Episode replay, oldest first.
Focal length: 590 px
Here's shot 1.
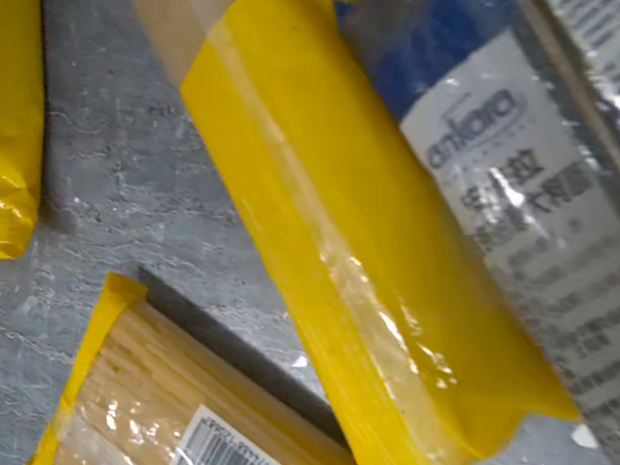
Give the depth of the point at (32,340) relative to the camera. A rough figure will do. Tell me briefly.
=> Roughly 10 inches.
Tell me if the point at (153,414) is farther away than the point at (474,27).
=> Yep.
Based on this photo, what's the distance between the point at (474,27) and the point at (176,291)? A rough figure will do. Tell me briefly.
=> Around 6 inches.
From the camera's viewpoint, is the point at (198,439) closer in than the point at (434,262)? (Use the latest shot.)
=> Nope.
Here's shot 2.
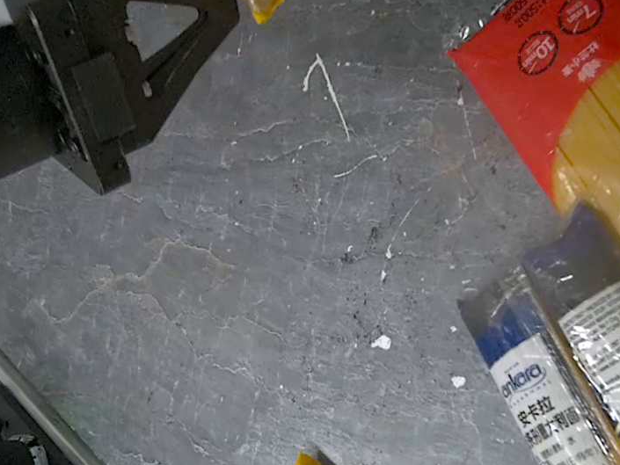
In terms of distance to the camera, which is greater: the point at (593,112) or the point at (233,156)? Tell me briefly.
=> It would be the point at (233,156).
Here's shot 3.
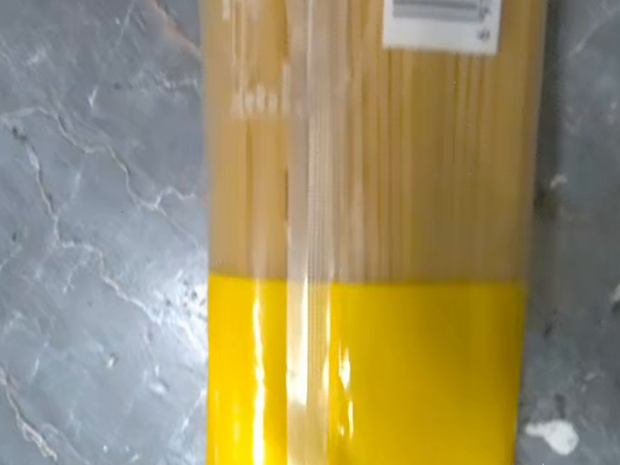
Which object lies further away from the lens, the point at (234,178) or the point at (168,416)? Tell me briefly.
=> Looks like the point at (168,416).
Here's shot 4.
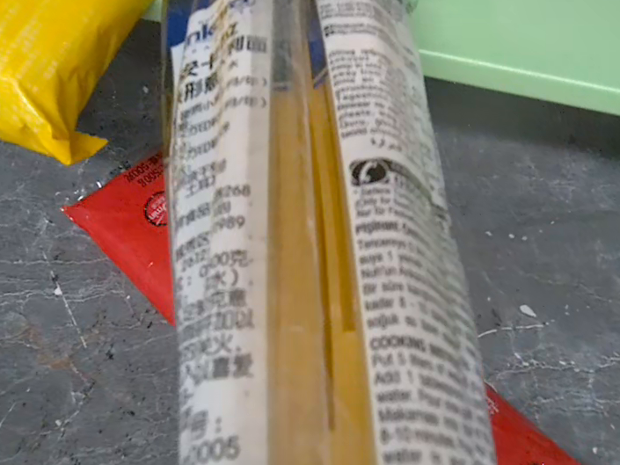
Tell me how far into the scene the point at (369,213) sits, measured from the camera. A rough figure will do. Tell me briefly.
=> The point at (369,213) sits about 4 inches away.
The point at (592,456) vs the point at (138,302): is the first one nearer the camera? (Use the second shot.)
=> Yep.
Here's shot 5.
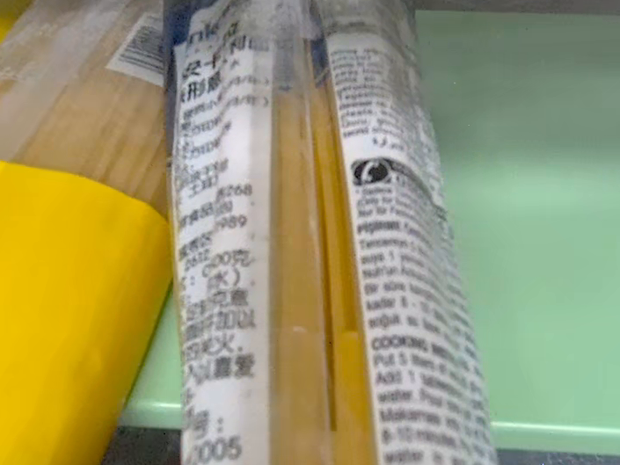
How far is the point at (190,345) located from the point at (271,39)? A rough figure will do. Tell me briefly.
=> About 3 inches.
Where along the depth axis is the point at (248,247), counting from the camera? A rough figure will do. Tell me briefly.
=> Approximately 4 inches.
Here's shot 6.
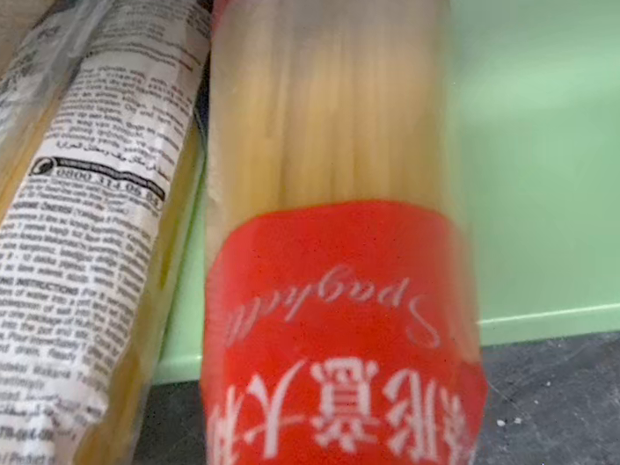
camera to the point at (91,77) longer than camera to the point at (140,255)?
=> Yep.
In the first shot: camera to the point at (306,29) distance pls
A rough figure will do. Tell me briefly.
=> Depth: 7 inches.
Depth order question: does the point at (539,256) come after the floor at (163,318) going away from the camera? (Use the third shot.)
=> Nope.
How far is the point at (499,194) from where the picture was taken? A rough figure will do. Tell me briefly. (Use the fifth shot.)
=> The camera is 7 inches from the point at (499,194).
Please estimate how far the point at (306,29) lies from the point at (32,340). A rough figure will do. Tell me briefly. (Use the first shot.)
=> I'd say 7 inches.
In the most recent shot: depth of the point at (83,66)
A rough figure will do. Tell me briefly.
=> 8 inches.
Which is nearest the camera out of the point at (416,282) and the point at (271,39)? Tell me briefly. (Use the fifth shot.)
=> That would be the point at (416,282).
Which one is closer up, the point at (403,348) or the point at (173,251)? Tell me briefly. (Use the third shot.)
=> That would be the point at (403,348).
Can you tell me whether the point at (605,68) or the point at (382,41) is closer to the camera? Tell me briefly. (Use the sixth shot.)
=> Closer: the point at (382,41)
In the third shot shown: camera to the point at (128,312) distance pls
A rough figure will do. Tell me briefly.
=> 7 inches or so.
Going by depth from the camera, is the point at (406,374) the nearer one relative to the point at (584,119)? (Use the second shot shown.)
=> Nope.
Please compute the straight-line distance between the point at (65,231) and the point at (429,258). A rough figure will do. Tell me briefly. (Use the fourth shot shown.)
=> Somewhere around 11 inches.
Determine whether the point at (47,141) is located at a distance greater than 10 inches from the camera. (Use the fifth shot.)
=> Nope.
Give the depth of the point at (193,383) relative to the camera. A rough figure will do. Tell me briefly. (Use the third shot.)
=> Roughly 7 inches.
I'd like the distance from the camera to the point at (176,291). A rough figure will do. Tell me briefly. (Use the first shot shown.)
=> It's about 9 inches away.
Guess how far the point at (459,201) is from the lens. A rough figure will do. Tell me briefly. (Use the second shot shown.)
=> Looks like 13 inches.
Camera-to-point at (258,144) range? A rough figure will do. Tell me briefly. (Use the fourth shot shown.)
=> Close to 4 inches.
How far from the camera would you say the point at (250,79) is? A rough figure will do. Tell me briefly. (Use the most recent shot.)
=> Roughly 6 inches from the viewpoint.
